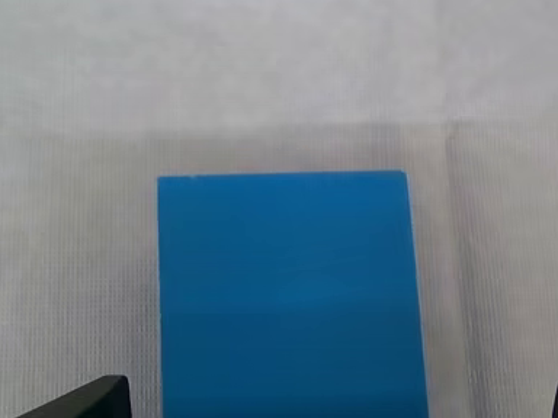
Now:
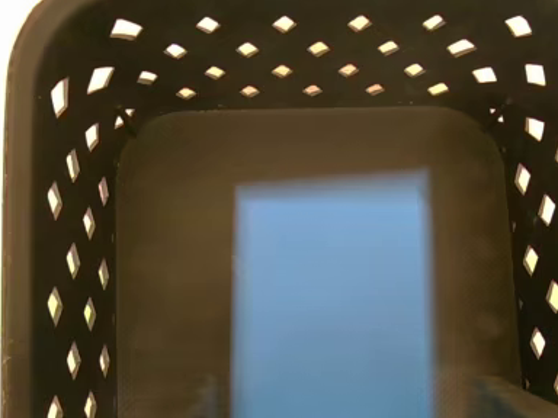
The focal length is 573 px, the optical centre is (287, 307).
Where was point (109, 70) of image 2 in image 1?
out of view
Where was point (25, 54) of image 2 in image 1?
out of view
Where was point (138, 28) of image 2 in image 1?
out of view
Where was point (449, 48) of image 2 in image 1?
out of view
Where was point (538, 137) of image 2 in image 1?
out of view
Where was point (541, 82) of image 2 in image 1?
out of view
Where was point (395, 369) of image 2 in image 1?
out of view
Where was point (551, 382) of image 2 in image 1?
out of view
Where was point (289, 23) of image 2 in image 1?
out of view
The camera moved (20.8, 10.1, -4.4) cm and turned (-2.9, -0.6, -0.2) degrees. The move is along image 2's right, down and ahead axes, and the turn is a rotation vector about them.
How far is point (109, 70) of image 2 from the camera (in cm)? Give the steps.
Same point in image 1: out of view, so can't triangulate
Depth ≈ 14.4 cm
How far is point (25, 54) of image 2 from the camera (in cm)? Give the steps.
Same point in image 1: out of view, so can't triangulate
Depth ≈ 11.9 cm
